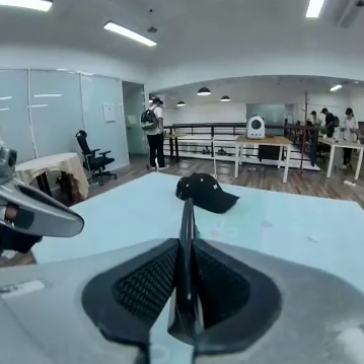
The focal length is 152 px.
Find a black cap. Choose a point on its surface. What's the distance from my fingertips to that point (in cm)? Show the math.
Where the fingertips would meet: at (177, 233), depth ≈ 10.7 cm
Black cap: at (206, 192), depth ≈ 57.4 cm
Ahead = object depth - fingertip depth = 57.4 - 10.7 = 46.7 cm
Right of the fingertips ≈ 7.9 cm
Down from the fingertips ≈ 6.6 cm
Distance = √(ahead² + right² + down²) = √(46.7² + 7.9² + 6.6²) = 47.8 cm
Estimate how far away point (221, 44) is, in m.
3.187
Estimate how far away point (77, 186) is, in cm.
201.5
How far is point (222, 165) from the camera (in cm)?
358.6
